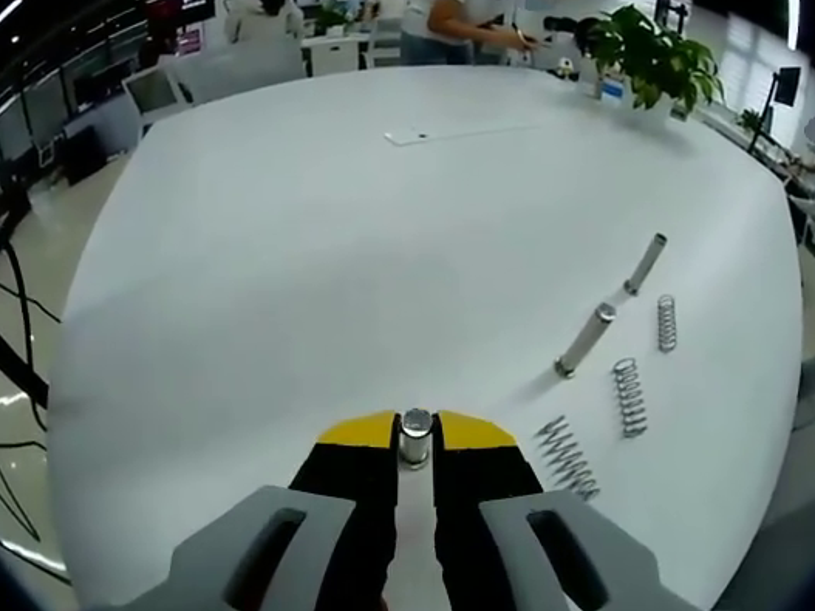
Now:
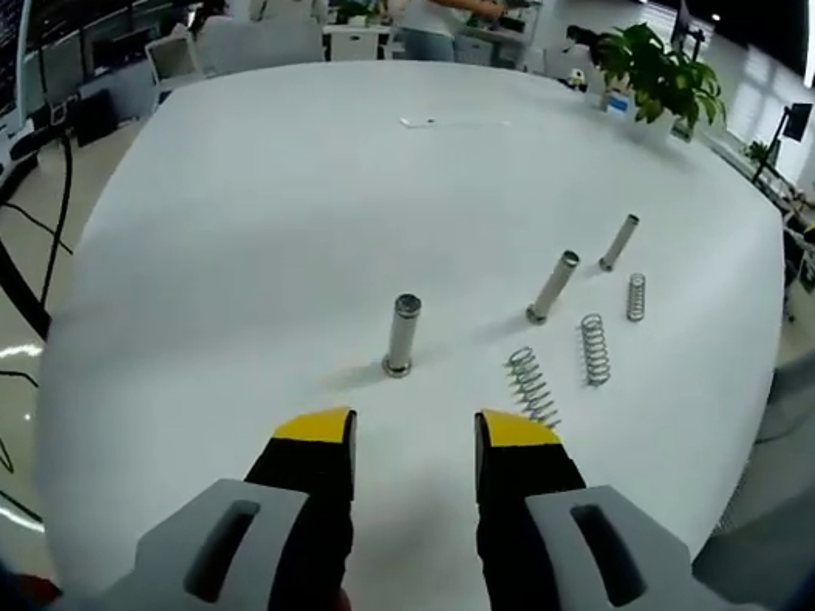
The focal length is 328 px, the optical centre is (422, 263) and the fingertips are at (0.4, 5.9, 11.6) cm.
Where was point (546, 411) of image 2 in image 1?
[583, 480]
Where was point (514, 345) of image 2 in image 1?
[545, 411]
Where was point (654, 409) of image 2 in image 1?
[691, 448]
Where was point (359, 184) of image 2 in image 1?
[353, 223]
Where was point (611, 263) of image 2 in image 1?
[637, 286]
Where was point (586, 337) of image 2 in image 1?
[620, 383]
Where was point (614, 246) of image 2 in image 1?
[640, 268]
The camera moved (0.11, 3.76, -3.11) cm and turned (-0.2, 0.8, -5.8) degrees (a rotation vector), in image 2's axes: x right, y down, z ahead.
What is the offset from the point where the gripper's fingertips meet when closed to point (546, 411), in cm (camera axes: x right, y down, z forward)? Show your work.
Match in image 1: (583, 480)
Lens distortion: too large to triangulate
Estimated depth ≈ 17.0 cm
Right of the camera ≈ 7.3 cm
Down from the camera ≈ 8.8 cm
Offset = (right, down, depth) - fingertips = (7.3, 8.8, 17.0) - (0.4, 5.9, 11.6) = (6.9, 2.9, 5.4) cm
Between the fingers? no
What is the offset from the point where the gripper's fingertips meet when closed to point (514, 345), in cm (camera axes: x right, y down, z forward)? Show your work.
Match in image 1: (545, 411)
Lens distortion: too large to triangulate
Estimated depth ≈ 20.3 cm
Right of the camera ≈ 6.0 cm
Down from the camera ≈ 5.3 cm
Offset = (right, down, depth) - fingertips = (6.0, 5.3, 20.3) - (0.4, 5.9, 11.6) = (5.6, -0.6, 8.7) cm
Between the fingers? no
